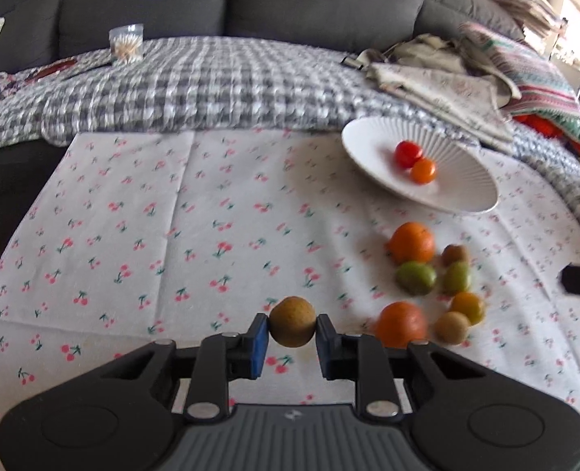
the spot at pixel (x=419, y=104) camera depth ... 0.47 metres
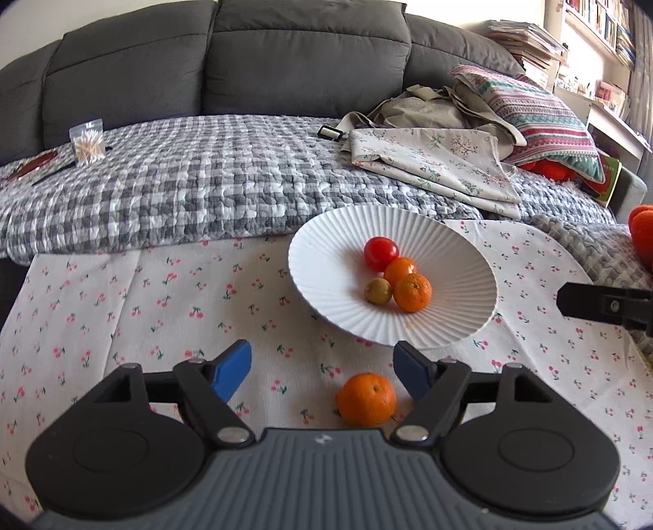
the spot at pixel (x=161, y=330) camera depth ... 0.26 metres
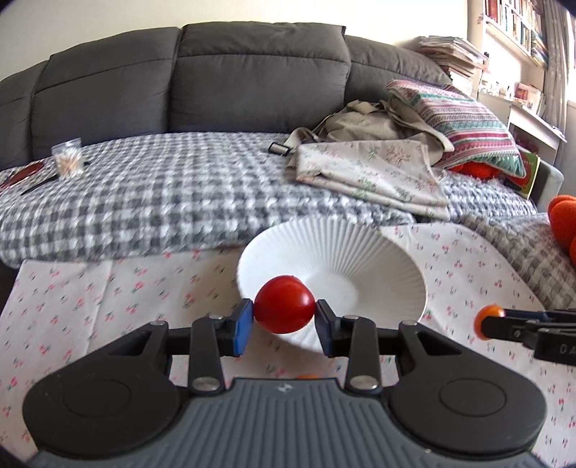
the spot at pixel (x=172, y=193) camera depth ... 0.38 metres
